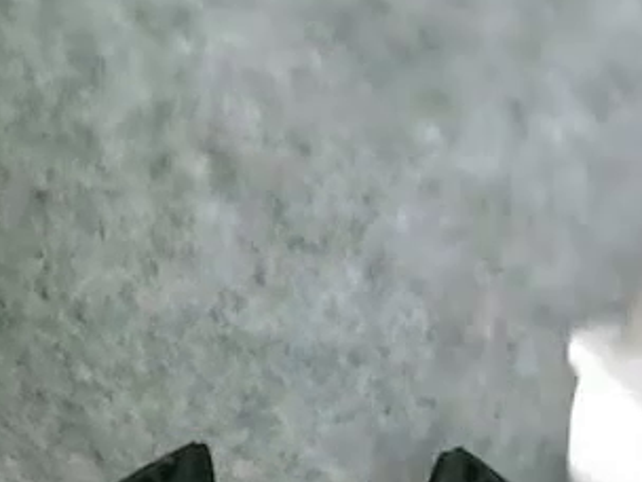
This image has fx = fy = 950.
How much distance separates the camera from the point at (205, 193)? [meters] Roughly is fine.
~0.15 m
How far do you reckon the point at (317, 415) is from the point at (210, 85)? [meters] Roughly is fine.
~0.06 m
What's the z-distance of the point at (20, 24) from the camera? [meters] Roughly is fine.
~0.16 m
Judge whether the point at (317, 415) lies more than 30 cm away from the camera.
No
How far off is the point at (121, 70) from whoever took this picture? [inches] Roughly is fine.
~6 in
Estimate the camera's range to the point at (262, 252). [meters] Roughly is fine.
~0.15 m
